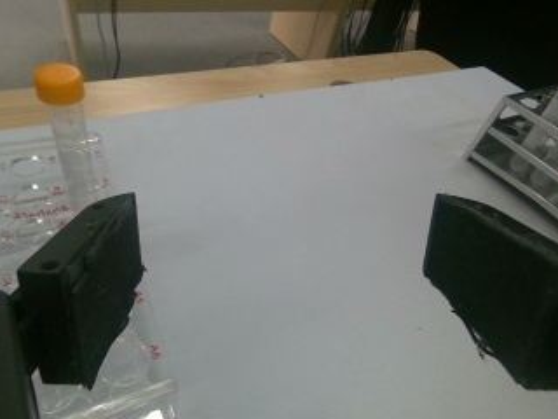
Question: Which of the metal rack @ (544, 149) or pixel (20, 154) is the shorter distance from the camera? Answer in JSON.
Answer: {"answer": "pixel (20, 154)"}

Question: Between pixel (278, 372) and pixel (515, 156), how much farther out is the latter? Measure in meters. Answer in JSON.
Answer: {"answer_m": 0.17}

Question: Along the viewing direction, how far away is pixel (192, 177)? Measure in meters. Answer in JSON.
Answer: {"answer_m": 0.31}

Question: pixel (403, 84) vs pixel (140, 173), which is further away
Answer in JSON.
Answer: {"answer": "pixel (403, 84)"}

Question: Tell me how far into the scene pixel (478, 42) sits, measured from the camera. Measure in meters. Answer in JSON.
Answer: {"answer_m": 1.24}

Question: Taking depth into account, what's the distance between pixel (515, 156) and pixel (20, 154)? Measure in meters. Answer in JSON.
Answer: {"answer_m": 0.41}

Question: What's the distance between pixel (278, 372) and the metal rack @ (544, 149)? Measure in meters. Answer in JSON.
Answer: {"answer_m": 0.32}

